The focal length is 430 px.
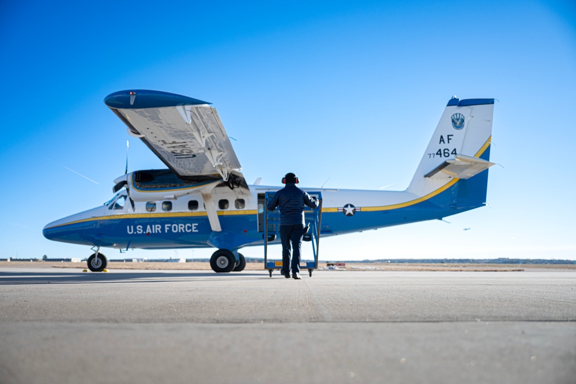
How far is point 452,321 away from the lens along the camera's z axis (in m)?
2.68

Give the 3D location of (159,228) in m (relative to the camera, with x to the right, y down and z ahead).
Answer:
(-4.75, 1.34, 16.03)

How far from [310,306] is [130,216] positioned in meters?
14.0

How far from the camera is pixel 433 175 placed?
49.8ft

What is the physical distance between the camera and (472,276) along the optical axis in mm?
11820

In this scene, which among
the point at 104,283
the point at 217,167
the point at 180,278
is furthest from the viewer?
the point at 217,167

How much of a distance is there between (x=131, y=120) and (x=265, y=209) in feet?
14.0

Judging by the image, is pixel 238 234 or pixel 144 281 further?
pixel 238 234

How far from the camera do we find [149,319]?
9.29 feet

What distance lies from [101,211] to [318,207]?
9308mm

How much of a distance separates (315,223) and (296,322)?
9540mm

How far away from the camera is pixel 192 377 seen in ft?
4.72

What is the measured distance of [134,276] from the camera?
1194cm

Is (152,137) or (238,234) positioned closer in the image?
(152,137)

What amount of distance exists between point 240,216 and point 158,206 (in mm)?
3145

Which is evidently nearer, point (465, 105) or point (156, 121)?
point (156, 121)

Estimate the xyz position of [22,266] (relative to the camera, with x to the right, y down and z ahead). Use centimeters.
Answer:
(-2170, 608, 3550)

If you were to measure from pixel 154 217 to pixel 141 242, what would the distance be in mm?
1207

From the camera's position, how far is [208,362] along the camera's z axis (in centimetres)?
162

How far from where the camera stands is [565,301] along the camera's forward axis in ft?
13.5

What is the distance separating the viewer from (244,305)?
369cm

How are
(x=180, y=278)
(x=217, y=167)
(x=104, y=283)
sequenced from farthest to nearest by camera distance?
(x=217, y=167)
(x=180, y=278)
(x=104, y=283)

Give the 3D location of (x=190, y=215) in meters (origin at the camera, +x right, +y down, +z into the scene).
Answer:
(-3.54, 0.84, 15.78)
